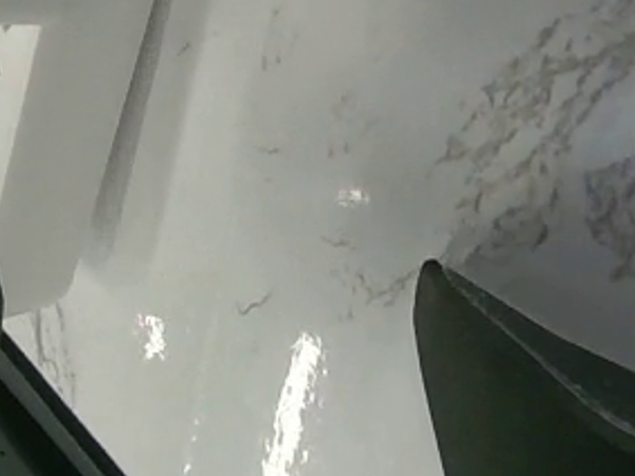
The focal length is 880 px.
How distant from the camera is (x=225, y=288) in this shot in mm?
206

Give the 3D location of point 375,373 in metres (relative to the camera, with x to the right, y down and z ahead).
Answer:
(0.011, 0.026, 0.177)

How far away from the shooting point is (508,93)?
0.478ft

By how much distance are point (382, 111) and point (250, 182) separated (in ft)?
0.136

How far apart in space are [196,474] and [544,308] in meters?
0.115

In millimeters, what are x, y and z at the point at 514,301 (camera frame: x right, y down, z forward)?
(33, 10, 152)

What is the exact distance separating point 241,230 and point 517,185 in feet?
0.235

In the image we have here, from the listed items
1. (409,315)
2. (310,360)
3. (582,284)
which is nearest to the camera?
(582,284)

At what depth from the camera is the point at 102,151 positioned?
0.214 m

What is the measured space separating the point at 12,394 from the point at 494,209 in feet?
0.700

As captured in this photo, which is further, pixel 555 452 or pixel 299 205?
pixel 299 205

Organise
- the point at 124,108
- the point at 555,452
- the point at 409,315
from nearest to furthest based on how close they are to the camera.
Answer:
the point at 555,452, the point at 409,315, the point at 124,108

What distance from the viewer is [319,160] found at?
7.00 inches

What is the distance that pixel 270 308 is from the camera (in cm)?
19.6

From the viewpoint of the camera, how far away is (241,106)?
0.628 feet

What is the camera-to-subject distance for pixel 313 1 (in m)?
0.171

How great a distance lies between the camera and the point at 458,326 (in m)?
0.128

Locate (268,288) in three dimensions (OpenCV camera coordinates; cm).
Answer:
(-1.1, 1.1, 19.5)

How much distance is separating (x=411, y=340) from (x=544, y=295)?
0.099ft

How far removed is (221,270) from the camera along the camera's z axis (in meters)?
0.206

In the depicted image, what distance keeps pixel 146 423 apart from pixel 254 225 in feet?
0.254

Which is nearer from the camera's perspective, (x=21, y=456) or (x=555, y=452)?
(x=555, y=452)

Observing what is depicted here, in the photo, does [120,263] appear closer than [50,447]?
Yes
